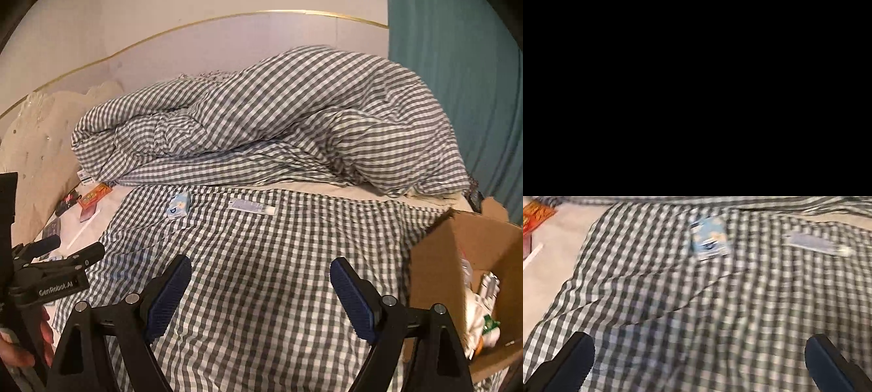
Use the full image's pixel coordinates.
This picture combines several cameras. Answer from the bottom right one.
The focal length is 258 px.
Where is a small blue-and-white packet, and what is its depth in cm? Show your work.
Pixel: (709, 238)
Endpoints: (691, 241), (726, 233)
Span in pixels = sqrt((726 - 691)**2 + (241 - 233)**2) = 36 px
Actual span ~ 5.6 cm
Distance from the camera = focal length * actual span / span in pixels = 258 * 5.6 / 36 = 40.1 cm
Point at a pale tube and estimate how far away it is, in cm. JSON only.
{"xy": [818, 244], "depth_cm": 40.1}
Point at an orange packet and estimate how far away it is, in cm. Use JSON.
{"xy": [524, 221], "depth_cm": 47.2}
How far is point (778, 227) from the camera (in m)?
0.429
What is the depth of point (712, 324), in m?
0.321
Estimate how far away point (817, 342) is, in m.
0.098
